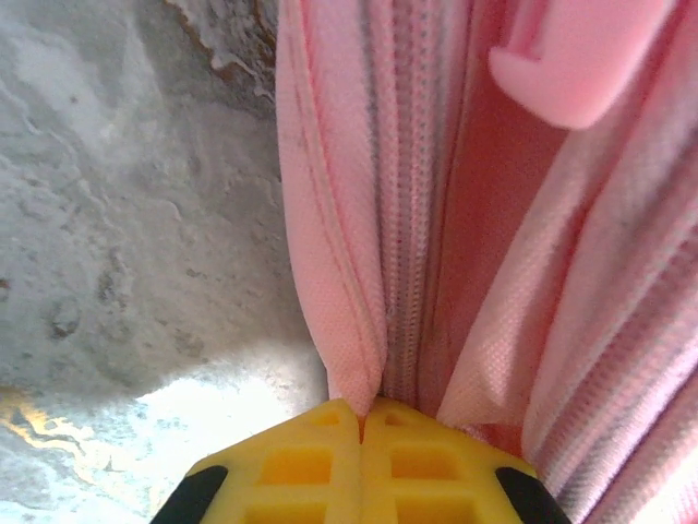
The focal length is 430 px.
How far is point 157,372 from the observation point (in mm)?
88

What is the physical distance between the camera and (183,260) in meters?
0.083

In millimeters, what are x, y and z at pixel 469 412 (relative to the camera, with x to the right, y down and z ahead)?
(23, 28, 79)

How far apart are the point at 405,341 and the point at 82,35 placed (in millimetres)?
77

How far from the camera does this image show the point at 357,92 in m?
0.073

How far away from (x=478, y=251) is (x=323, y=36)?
4.7 cm

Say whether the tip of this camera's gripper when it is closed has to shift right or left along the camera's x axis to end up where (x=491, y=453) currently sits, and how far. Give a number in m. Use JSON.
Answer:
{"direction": "right", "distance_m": 0.021}

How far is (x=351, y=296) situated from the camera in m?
0.082

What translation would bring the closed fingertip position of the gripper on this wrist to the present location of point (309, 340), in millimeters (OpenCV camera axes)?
(-11, -15, 16)

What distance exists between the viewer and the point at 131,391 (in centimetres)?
8.6

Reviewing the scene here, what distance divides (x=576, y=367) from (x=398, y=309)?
0.034 metres

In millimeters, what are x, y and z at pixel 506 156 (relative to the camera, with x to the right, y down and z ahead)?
(28, -18, 74)

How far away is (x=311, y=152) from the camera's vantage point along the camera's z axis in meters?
0.075

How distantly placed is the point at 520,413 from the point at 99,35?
0.093m

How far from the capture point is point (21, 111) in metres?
0.062

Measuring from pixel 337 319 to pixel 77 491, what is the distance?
0.065m

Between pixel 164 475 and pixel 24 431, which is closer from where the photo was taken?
pixel 24 431

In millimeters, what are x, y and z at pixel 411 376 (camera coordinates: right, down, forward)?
(14, 25, 94)

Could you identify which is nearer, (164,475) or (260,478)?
(260,478)

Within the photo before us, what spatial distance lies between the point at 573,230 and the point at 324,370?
74 millimetres

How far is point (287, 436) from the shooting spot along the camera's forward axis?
0.242ft

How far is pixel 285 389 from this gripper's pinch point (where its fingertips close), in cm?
2.5

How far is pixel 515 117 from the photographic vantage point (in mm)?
71

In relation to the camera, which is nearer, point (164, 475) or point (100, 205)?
point (100, 205)
